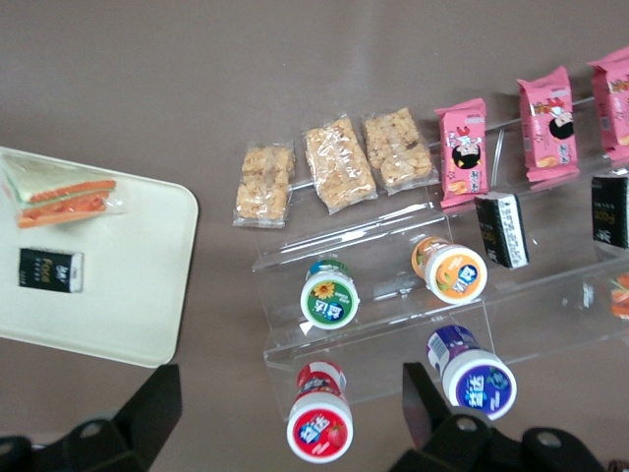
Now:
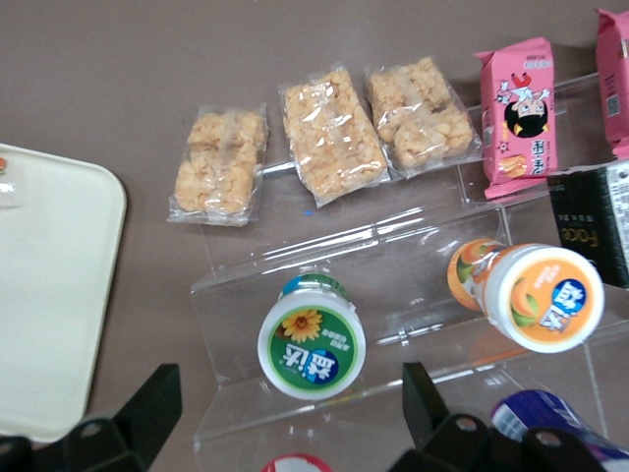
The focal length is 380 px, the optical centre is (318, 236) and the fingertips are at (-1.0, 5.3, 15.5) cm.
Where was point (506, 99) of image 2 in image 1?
[453, 144]
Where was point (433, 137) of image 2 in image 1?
[406, 168]
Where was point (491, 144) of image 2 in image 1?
[444, 172]
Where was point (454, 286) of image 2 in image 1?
[415, 266]
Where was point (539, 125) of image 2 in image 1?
[474, 160]
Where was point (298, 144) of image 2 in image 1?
[316, 170]
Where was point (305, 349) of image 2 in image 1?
[325, 302]
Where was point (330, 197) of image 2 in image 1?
[338, 207]
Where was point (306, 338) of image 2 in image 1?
[326, 296]
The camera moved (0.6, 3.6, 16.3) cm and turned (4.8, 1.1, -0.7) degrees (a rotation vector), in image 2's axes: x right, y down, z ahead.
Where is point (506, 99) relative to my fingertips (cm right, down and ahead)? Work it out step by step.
Same point in image 1: (453, 144)
Lens distortion: small
Corrected for the turn = (453, 144) rotated by (-4.8, -1.1, 0.7) degrees = (444, 179)
Parallax in y = 179 - 99 = 80 px
Pixels from centre = 179 - 236 = -57 px
Depth = (focal length * move down - pixels from centre * move ahead) / parallax = (380 * 3.6 - (-57) * 16.3) / 80 = (1368 - (-929.1)) / 80 = 2297.1 / 80 = 28.7 cm
Right of the camera: about 14.3 cm
Down from the camera: about -10.5 cm
Offset = (right, down, depth) - fingertips = (14.3, -10.5, 28.7) - (-1.0, 5.3, 15.5) = (15.3, -15.8, 13.2) cm
Would closing now pinch that exact spot? no
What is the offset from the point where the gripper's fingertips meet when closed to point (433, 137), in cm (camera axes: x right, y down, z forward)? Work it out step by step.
Same point in image 1: (406, 168)
Lens distortion: small
Corrected for the turn = (406, 168) rotated by (-4.8, -1.1, 0.7) degrees = (398, 202)
Parallax in y = 202 - 137 = 65 px
Pixels from centre = 202 - 236 = -34 px
Depth = (focal length * move down - pixels from centre * move ahead) / parallax = (380 * 3.6 - (-34) * 16.3) / 65 = (1368 - (-554.2)) / 65 = 1922.2 / 65 = 29.6 cm
Right of the camera = (x - centre x) * depth / focal length = (433 - 318) * 29.6 / 380 = 9.0 cm
Down from the camera = (y - centre y) * depth / focal length = (137 - 236) * 29.6 / 380 = -7.7 cm
Offset = (right, down, depth) - fingertips = (9.0, -7.7, 29.6) - (-1.0, 5.3, 15.5) = (10.0, -13.0, 14.1) cm
Would closing now pinch that exact spot? no
